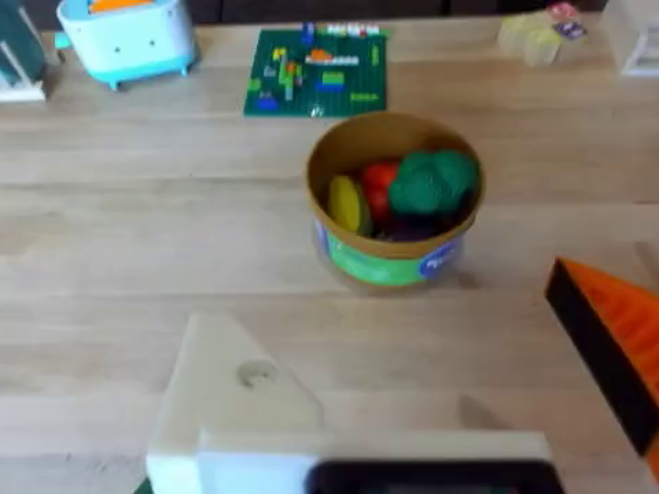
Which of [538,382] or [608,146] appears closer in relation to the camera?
[538,382]

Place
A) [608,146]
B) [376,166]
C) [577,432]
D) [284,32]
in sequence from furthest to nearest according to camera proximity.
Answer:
[284,32]
[608,146]
[376,166]
[577,432]

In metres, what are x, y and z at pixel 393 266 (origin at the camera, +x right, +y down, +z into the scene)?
(0.051, 0.016, 0.400)

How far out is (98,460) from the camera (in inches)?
15.33

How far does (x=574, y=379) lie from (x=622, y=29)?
0.443 metres

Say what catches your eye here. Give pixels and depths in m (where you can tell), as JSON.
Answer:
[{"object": "green vegetable", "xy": [437, 179], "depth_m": 0.387}, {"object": "bucket", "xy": [393, 206], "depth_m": 0.412}, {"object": "bare white holder", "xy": [245, 398]}]

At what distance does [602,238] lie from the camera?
47.7 centimetres

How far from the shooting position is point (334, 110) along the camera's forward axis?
22.68 inches

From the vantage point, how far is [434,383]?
40.6 cm

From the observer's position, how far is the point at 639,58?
58.7 centimetres

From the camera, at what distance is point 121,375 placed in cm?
42.2

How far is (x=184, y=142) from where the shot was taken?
564 mm

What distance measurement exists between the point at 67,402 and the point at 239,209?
0.233m

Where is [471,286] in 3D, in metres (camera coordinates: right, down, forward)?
(0.128, 0.035, 0.453)

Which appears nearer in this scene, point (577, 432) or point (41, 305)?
point (577, 432)

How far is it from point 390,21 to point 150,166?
375 mm

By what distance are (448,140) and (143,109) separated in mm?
374

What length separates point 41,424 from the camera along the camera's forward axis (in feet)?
1.331
